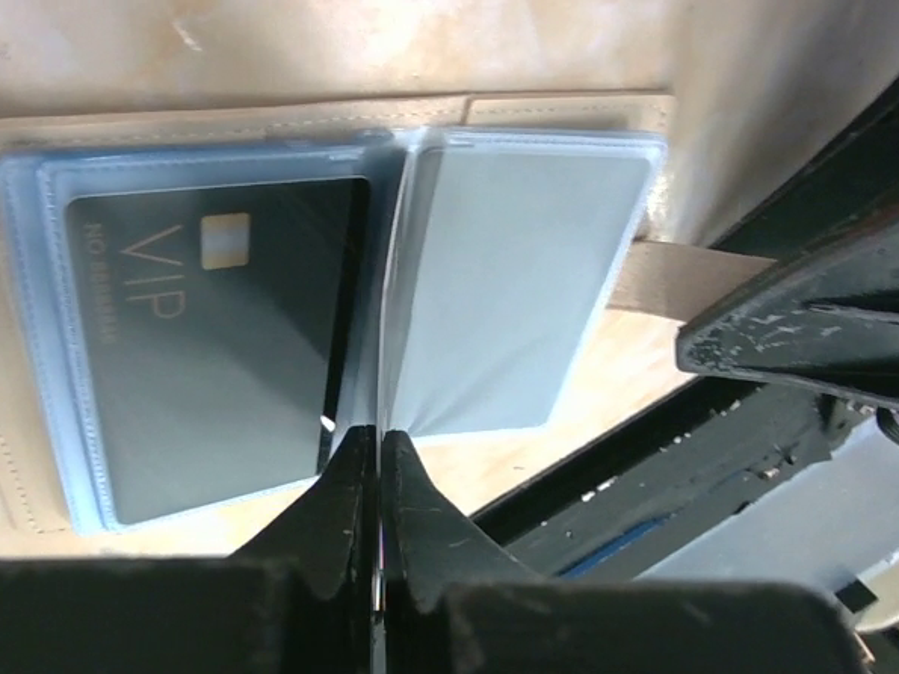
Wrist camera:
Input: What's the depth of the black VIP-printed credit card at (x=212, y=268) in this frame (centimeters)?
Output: Roughly 13.1 centimeters
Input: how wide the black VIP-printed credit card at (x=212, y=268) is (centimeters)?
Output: Roughly 5.7 centimeters
